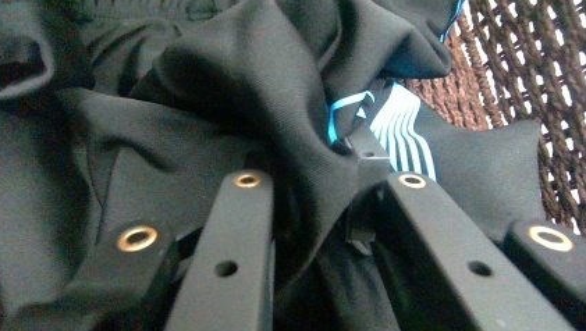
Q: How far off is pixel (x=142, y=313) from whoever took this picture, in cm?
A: That's 4.9 cm.
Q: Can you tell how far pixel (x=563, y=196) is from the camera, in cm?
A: Somewhere near 15.7 cm.
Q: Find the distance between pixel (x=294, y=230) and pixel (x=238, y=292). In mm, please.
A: ~39 mm
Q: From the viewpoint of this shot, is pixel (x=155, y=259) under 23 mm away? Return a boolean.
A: false
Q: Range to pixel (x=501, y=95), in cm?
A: The depth is 18.1 cm.
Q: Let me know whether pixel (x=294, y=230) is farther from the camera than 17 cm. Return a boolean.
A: false
